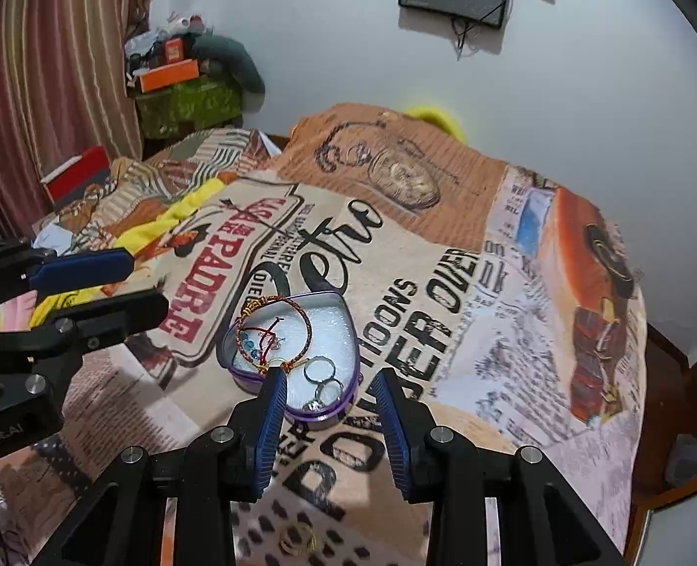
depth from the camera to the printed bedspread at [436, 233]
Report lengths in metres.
0.41m

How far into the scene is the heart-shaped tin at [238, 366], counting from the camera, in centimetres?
19cm

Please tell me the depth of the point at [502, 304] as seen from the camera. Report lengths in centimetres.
30cm

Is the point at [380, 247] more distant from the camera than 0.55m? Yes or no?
no

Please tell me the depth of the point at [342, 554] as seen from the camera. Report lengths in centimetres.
12cm

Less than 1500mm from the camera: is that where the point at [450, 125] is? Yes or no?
yes

